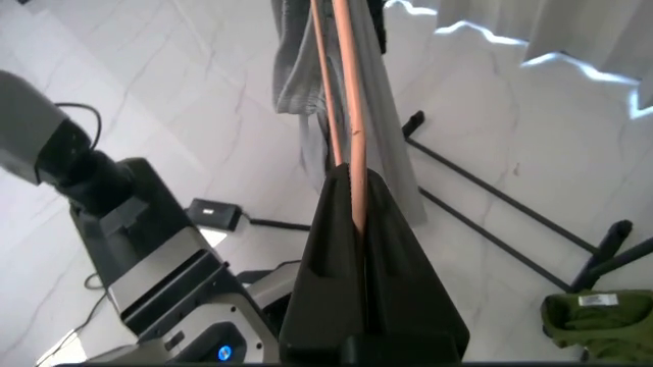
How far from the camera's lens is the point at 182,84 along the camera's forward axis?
69.48 inches

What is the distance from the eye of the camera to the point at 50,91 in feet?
6.478

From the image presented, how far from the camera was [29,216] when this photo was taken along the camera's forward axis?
159.9 centimetres

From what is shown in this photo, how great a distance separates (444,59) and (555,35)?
40.3 cm

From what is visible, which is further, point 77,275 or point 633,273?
point 77,275

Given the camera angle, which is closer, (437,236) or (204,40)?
(437,236)

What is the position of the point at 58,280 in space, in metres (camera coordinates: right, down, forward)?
(-1.123, 0.414, 1.373)

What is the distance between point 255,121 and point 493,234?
3.537ft

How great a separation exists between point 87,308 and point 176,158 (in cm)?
69.3

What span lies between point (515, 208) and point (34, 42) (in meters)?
3.177

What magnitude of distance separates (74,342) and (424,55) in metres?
1.829

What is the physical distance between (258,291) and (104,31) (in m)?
2.321

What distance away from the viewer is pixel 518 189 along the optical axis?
1.087 meters

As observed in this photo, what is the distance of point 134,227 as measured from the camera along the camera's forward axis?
1.684 feet

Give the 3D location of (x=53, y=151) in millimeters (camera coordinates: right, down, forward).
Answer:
(-352, -41, 423)

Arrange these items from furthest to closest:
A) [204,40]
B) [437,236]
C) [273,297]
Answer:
[204,40], [437,236], [273,297]

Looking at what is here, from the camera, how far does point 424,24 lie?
155.7 cm

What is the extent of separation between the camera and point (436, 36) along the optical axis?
150.6cm

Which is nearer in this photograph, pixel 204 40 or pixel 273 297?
pixel 273 297

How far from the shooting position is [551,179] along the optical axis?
3.525 ft

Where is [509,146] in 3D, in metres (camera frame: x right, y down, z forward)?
(0.661, -0.132, 1.167)

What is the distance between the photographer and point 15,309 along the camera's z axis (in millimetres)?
1347

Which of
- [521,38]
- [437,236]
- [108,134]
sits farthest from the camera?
[108,134]
